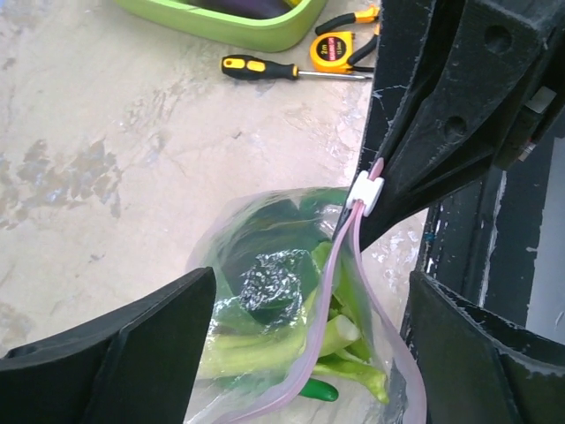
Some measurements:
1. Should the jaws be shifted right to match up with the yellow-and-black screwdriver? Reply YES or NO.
NO
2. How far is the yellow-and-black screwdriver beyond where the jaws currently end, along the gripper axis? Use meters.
0.389
